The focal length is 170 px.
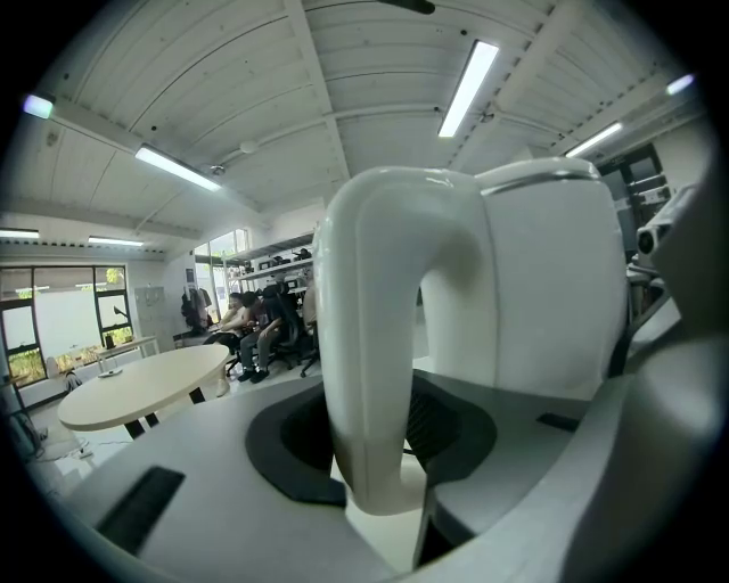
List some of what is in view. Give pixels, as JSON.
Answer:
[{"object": "handle", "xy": [382, 377]}]

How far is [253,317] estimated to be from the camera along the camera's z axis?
2160 millimetres

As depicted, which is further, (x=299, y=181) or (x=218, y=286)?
(x=218, y=286)

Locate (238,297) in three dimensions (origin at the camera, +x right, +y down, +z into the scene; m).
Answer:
(-1.879, 0.118, 2.214)

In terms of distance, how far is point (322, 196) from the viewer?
279.5 centimetres

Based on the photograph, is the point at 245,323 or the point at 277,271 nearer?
the point at 245,323

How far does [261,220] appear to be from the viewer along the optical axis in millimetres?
3147

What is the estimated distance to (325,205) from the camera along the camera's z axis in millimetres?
2854

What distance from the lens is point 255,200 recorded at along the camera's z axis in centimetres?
262.8

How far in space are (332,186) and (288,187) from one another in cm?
75.6

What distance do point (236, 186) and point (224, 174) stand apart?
1.071 feet

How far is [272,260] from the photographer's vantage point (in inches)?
103.39

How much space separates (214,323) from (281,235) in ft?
11.587

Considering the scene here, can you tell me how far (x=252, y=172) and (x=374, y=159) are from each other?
1.830 m

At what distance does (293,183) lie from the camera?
250.4 cm

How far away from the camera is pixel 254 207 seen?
264.7 cm

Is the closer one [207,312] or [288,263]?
[288,263]

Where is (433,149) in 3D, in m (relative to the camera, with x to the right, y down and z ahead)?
(1.062, -2.198, 2.148)
